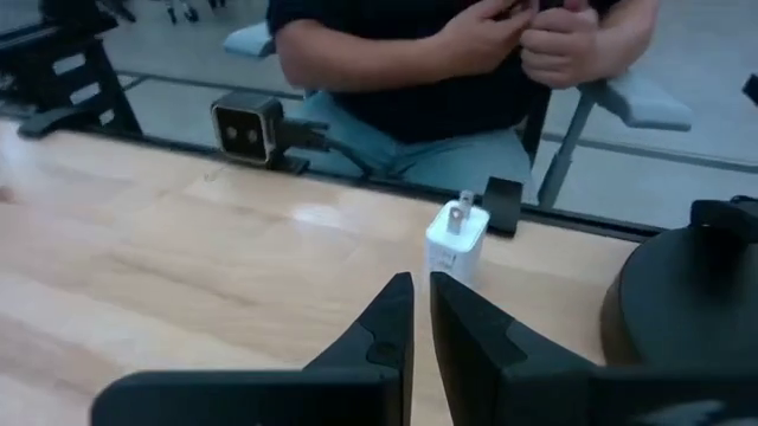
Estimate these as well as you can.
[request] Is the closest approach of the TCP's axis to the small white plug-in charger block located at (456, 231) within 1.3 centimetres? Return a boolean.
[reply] false
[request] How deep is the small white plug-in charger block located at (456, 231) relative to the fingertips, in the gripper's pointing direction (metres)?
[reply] roughly 0.077 metres
